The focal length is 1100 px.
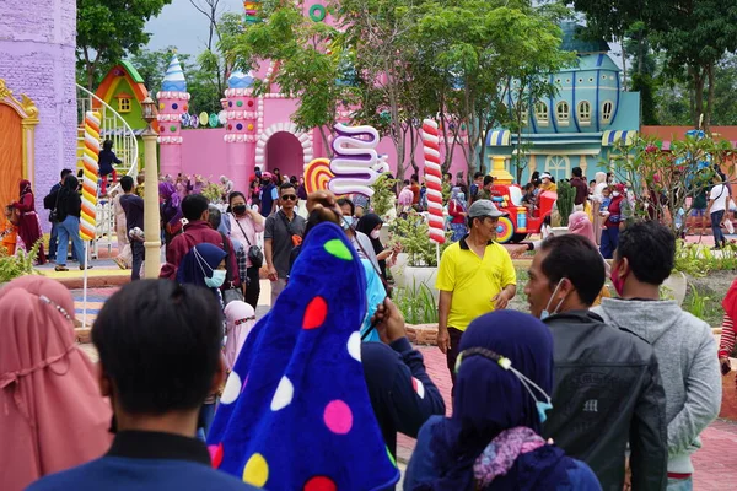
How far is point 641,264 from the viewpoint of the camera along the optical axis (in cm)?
378

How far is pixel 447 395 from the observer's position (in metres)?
9.14

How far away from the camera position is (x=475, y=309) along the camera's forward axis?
707 centimetres

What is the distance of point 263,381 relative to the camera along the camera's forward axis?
10.9 feet

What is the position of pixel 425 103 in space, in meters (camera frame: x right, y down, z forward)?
(1.58, -3.92, 30.31)

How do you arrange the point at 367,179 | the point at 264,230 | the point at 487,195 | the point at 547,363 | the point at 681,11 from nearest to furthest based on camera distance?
the point at 547,363 → the point at 264,230 → the point at 367,179 → the point at 487,195 → the point at 681,11

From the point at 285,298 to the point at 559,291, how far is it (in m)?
0.90

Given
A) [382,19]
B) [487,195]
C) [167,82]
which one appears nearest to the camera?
[487,195]

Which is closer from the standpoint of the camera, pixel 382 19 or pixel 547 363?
pixel 547 363

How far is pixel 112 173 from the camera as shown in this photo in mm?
24859

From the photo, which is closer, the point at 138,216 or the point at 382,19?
the point at 138,216

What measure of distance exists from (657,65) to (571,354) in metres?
67.7

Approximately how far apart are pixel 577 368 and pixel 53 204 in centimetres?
1622

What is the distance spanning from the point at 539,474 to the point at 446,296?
179 inches

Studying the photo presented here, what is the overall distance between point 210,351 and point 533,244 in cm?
2065

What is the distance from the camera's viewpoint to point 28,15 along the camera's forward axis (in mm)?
21469

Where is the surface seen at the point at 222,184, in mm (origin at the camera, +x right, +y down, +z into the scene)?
(-3992, -1668, 30094)

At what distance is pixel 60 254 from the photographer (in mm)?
18094

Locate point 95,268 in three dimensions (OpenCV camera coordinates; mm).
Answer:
(-4698, 391, 18859)

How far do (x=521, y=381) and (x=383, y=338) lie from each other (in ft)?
3.80

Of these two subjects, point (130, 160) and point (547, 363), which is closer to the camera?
point (547, 363)

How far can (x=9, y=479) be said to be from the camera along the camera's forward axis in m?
3.39

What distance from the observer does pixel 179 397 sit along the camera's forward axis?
2125 mm
